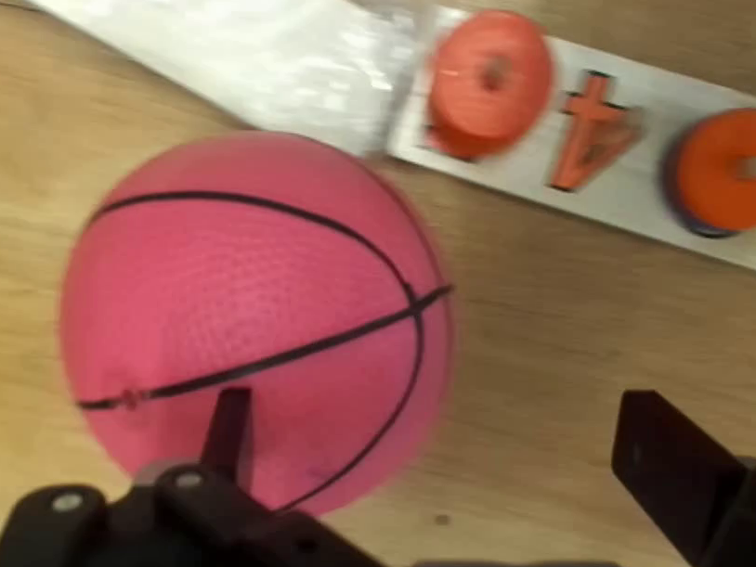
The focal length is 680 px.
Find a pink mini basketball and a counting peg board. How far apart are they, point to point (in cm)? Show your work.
Pink mini basketball: pixel (254, 275), depth ≈ 15.7 cm
Counting peg board: pixel (613, 196), depth ≈ 23.9 cm
Offset across the image ≈ 12.4 cm
Depth offset = 23.9 − 15.7 = 8.2 cm
Distance = √(offset across the image² + depth offset²) = √(12.4² + 8.2²) = 14.9 cm
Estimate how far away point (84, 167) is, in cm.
27.4
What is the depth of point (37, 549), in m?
0.096
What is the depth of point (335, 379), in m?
0.162
